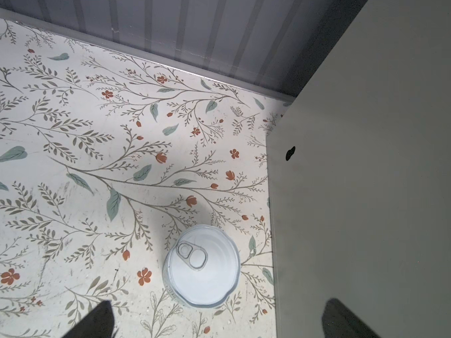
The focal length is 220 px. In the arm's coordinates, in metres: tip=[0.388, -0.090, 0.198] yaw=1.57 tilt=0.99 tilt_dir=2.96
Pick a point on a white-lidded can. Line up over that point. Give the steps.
White-lidded can: at (202, 266)
Spot straight below the gripper: (171, 316)
Error right in the picture ≈ 0.020 m
Error up in the picture ≈ 0.040 m
Picture right, in the arm's axes = (cos(yaw), sin(yaw)) = (cos(1.57), sin(1.57)) = (0.001, 1.000)
Picture up, in the arm's axes = (-sin(yaw), cos(yaw)) = (-1.000, 0.001)
Move = error right × picture right + error up × picture up = 0.020 × (0.001, 1.000) + 0.040 × (-1.000, 0.001) = (-0.040, 0.020) m
Goal = tip + move = (0.388, -0.090) + (-0.040, 0.020) = (0.348, -0.070) m
Length of the move = √((-0.040)² + 0.020²) = 0.045 m
Lined up already (within 0.02 m)? 0.045 ≥ 0.02, so no
